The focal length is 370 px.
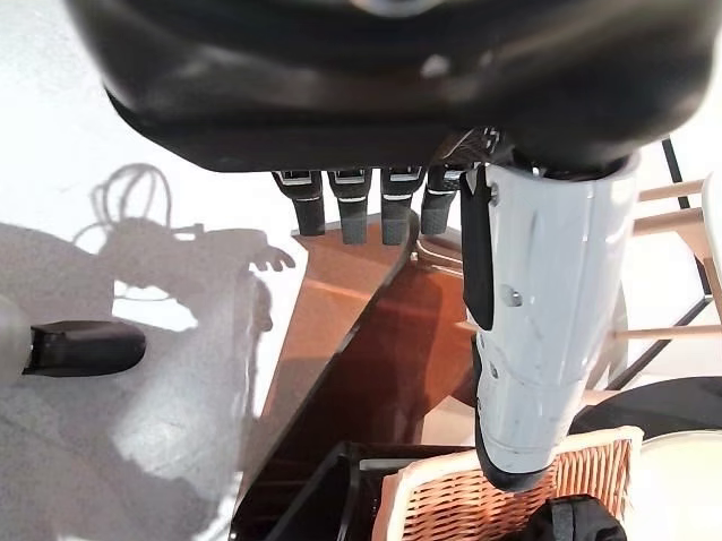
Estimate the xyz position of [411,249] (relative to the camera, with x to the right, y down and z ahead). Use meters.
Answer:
(0.032, -0.013, 0.232)

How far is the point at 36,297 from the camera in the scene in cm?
38.5

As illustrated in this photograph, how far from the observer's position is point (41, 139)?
39.5 cm

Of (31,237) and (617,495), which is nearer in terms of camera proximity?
(617,495)

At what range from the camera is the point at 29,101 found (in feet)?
1.289

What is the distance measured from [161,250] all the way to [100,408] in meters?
0.181

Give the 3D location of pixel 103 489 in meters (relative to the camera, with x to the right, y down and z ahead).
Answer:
(-0.275, 0.234, 0.402)

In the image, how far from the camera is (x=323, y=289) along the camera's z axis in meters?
0.518

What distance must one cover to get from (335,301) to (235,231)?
0.537 feet

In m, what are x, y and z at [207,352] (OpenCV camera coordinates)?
(-0.187, 0.100, 0.453)

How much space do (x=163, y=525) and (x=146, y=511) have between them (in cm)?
2.7

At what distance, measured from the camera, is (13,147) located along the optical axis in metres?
0.385

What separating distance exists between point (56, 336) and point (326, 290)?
0.291m

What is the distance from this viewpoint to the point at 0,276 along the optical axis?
14.63 inches

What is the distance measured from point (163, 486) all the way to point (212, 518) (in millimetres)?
72

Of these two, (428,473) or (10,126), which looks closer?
(428,473)

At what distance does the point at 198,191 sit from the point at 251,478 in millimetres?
361

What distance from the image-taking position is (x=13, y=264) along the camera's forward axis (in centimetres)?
37.7

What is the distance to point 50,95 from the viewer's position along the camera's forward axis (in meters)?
0.401

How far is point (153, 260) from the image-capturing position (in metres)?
0.434
